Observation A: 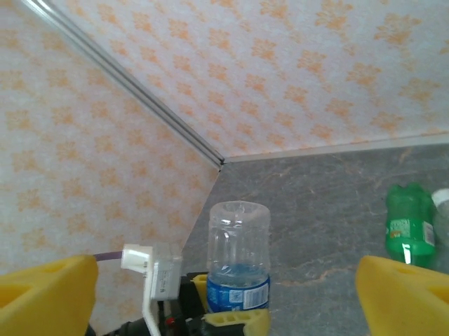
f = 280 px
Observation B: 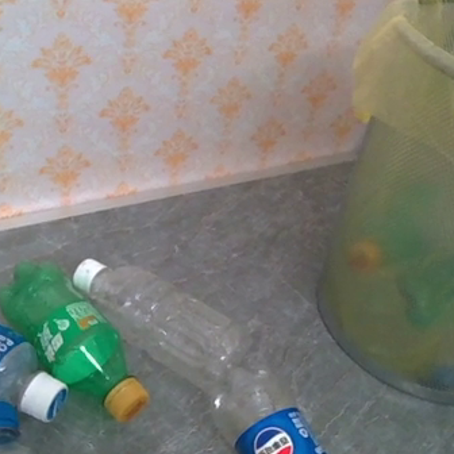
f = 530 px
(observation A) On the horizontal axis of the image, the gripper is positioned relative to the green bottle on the left.
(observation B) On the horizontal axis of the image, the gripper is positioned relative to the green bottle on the right.
